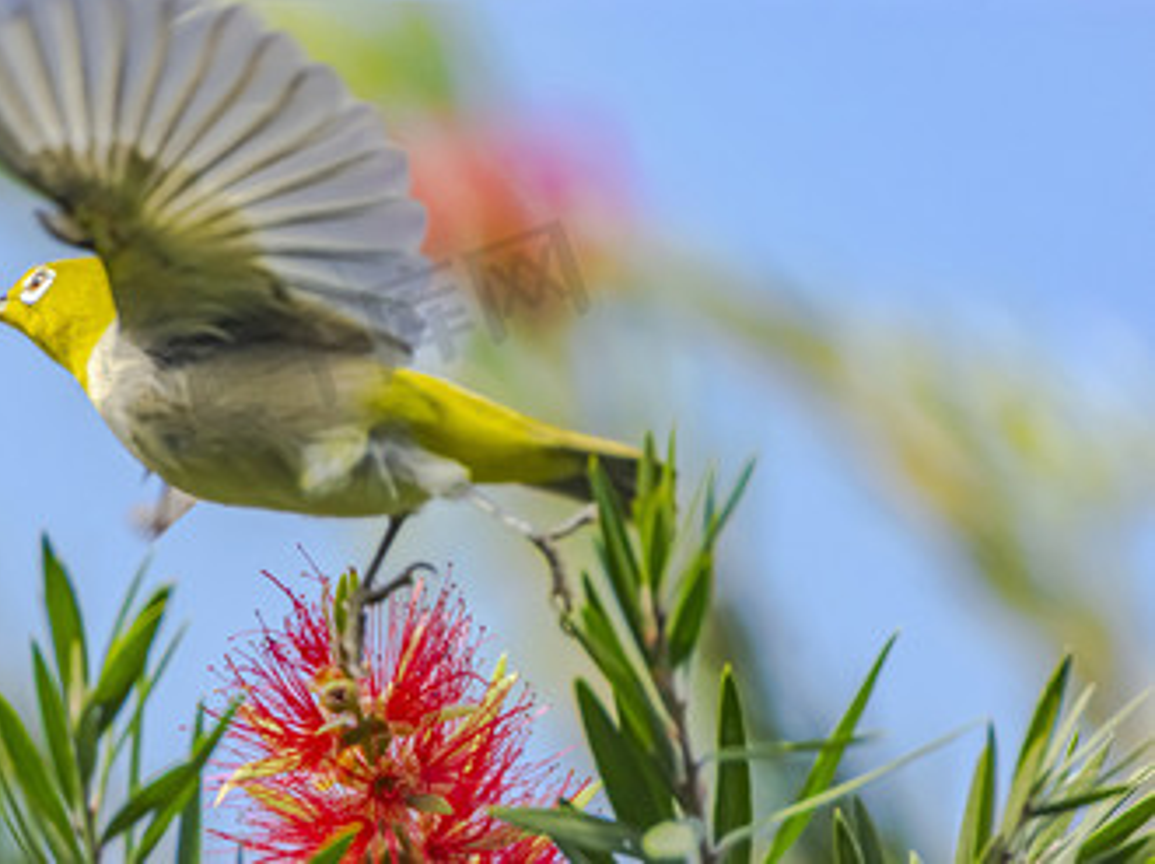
distance from camera to the green leaf seen at column 624, row 680, in inches? Number only.
17.5
distance camera point column 64, row 152
Use inches. Number only.
22.7
Which is at a greater distance from the camera, point column 54, row 78 or the narrow pointed leaf seen at column 1034, row 746?
point column 54, row 78
What is the depth value of point column 117, row 176, in inches? Number only.
22.9
